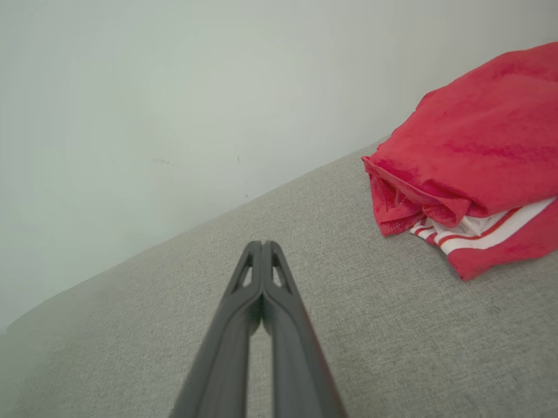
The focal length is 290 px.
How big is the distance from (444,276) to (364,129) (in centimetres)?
53.0

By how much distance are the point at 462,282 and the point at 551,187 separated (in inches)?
3.24

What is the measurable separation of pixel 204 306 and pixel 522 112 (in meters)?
0.309

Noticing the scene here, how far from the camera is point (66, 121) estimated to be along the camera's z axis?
2.082 feet

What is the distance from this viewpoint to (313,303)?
0.215 m

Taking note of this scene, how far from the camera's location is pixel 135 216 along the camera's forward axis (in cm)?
73.6

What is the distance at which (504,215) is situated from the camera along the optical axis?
0.202 m

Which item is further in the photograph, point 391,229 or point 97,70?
point 97,70

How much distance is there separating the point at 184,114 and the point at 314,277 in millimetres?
538

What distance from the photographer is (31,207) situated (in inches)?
28.21

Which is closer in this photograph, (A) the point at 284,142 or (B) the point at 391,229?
(B) the point at 391,229

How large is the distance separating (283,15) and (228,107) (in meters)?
0.202

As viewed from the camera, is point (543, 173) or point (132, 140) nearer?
point (543, 173)

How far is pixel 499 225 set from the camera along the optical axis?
0.201 m

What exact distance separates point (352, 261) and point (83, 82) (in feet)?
2.239

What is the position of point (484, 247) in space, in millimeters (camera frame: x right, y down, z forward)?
(135, 26, 190)

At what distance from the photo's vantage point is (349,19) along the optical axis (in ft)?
1.894

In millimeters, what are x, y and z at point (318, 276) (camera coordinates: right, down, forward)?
(32, 56, 237)

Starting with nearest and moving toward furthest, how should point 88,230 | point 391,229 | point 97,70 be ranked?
point 391,229 → point 97,70 → point 88,230

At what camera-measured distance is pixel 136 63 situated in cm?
59.7

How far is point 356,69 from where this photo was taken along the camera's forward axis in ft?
2.013

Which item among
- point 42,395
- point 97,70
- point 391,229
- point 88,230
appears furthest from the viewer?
point 88,230

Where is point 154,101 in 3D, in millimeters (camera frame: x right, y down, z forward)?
(-271, -232, 626)
